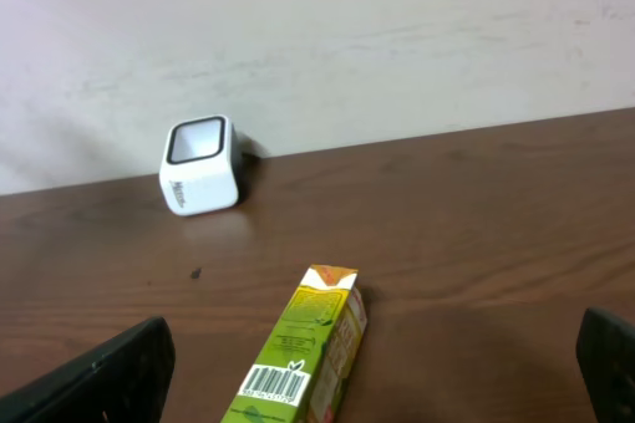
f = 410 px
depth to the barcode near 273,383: 8.6 in
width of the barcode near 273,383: 0.7 in
